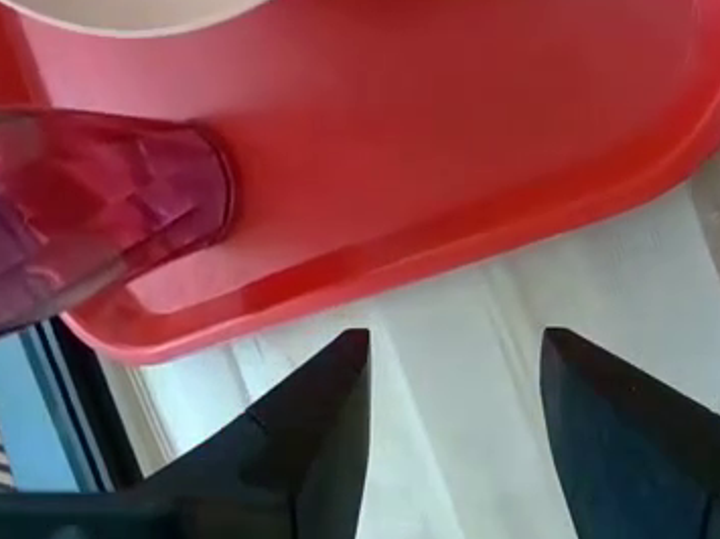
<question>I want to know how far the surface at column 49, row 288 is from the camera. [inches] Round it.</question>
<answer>9 in</answer>
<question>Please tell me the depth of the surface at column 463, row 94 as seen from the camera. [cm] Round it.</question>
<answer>25 cm</answer>
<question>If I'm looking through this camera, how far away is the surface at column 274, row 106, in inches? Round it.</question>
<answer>12 in</answer>
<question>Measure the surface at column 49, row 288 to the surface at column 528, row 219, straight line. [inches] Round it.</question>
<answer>6 in</answer>
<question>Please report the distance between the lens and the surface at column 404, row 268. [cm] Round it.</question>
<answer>26 cm</answer>
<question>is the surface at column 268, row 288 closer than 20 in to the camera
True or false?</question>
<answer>true</answer>
